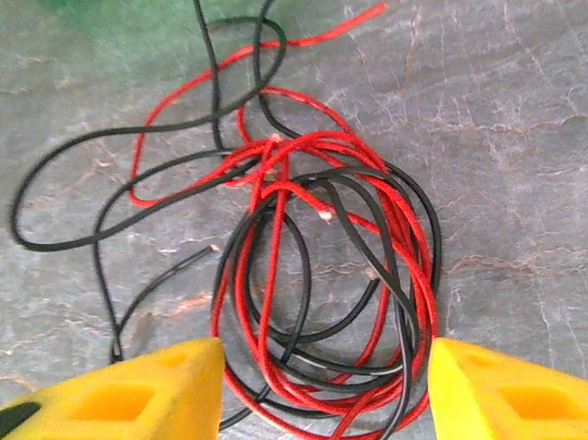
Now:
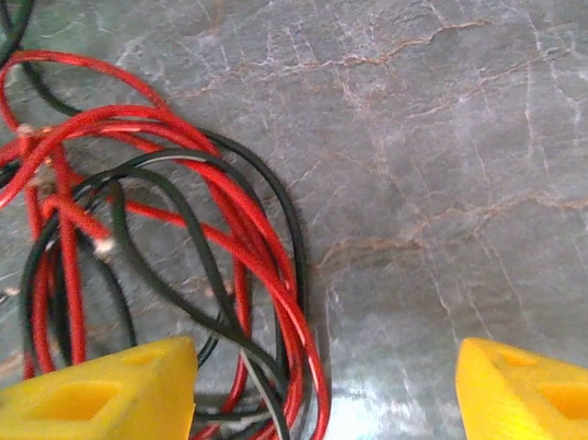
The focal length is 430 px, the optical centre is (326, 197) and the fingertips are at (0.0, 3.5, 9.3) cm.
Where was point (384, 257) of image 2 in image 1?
[501, 274]
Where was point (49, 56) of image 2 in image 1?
[284, 92]
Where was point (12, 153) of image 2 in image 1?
[259, 149]
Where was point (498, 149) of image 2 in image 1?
out of view
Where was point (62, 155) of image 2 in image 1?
[287, 157]
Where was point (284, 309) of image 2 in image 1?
[422, 294]
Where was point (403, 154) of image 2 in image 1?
[529, 201]
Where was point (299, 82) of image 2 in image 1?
[457, 137]
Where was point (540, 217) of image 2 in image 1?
out of view
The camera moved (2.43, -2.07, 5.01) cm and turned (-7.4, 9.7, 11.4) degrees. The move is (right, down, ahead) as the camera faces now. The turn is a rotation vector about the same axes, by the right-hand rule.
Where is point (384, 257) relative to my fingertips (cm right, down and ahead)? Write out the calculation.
In image 1: (501, 274)
Lens distortion: small
With the camera's turn undone = (501, 274) rotated by (7.4, -9.7, -11.4) degrees = (426, 189)
Disparity in y = 189 - 257 = -68 px
Pixels from centre = 189 - 197 = -8 px
Depth = (focal length * move down - pixels from centre * move ahead) / disparity = (430 * (-2.07) - (-8) * 5.01) / (-68) = (-890.1 - (-40.08)) / (-68) = -850.02 / (-68) = 12.5 cm
Right of the camera = (x - centre x) * depth / focal length = (384 - 326) * 12.5 / 430 = 1.7 cm
Down from the camera = (y - centre y) * depth / focal length = (257 - 197) * 12.5 / 430 = 1.7 cm
From the fingertips = (right, down, depth) - fingertips = (1.7, 1.7, 12.5) - (0.0, 3.5, 9.3) = (1.7, -1.8, 3.2) cm
If I closed now, would that point be between the fingertips? no
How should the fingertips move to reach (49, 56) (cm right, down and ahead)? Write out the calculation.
In image 1: (284, 92)
Lens distortion: small
With the camera's turn undone = (284, 92) rotated by (7.4, -9.7, -11.4) degrees = (178, 45)
Disparity in x = 178 - 49 = 129 px
Pixels from centre = 178 - 326 = -148 px
Depth = (focal length * move right - pixels from centre * move ahead) / disparity = (430 * 2.43 - (-148) * 5.01) / 129 = (1044.9 - (-741.48)) / 129 = 1786.38 / 129 = 13.8 cm
Right of the camera = (x - centre x) * depth / focal length = (49 - 326) * 13.8 / 430 = -8.9 cm
Down from the camera = (y - centre y) * depth / focal length = (56 - 197) * 13.8 / 430 = -4.5 cm
From the fingertips = (right, down, depth) - fingertips = (-8.9, -4.5, 13.8) - (0.0, 3.5, 9.3) = (-8.9, -8.0, 4.5) cm
If I closed now, would that point be between the fingertips? no
